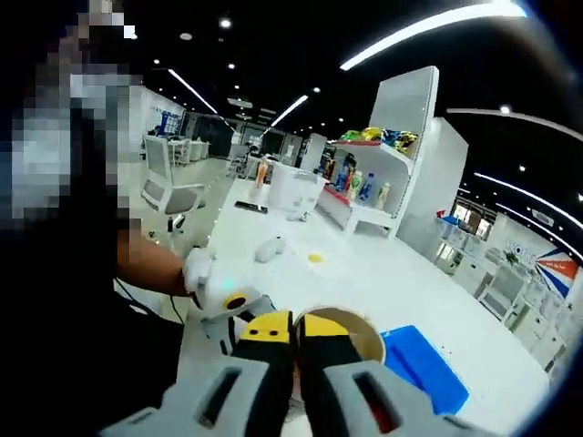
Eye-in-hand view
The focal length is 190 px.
Between the point at (x=427, y=163) and the point at (x=216, y=127), the nearer to the camera turns out to be the point at (x=427, y=163).
Measured from the camera, the point at (x=163, y=121) is 461 cm away.
The real-world distance between the point at (x=163, y=121) and the point at (x=288, y=137) is approximately 444 cm.
The vector from the point at (x=200, y=293) to the point at (x=221, y=321) has a length of 5 cm.
A straight line from the point at (x=239, y=304) to the point at (x=427, y=163) would be 294 cm long.
Between the point at (x=288, y=137) and the point at (x=239, y=304), the one lying at greater depth is the point at (x=288, y=137).
Relative to the camera, the point at (x=221, y=321) sits at a depth of 20 cm.
